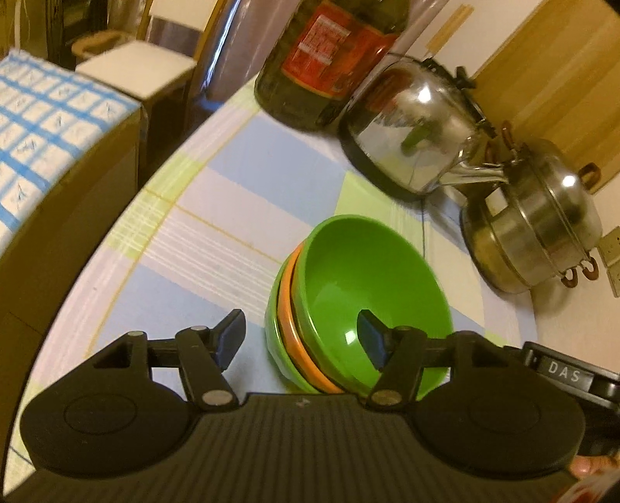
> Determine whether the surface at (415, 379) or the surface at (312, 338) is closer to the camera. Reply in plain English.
Of the two, the surface at (415, 379) and the surface at (312, 338), the one nearest the camera is the surface at (415, 379).
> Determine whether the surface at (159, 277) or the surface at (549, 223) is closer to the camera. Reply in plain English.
Of the two, the surface at (159, 277) and the surface at (549, 223), the one nearest the camera is the surface at (159, 277).
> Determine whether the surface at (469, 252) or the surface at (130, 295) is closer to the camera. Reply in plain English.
Of the two, the surface at (469, 252) and the surface at (130, 295), the one nearest the camera is the surface at (130, 295).
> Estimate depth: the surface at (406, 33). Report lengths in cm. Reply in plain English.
The camera sees the surface at (406, 33) at a depth of 101.3 centimetres.
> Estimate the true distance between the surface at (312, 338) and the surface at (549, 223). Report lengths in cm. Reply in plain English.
The vector from the surface at (312, 338) to the surface at (549, 223) has a length of 49.6 centimetres.
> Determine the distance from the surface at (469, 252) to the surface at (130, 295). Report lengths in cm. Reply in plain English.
Measured point to point, the surface at (469, 252) and the surface at (130, 295) are 59.3 centimetres apart.
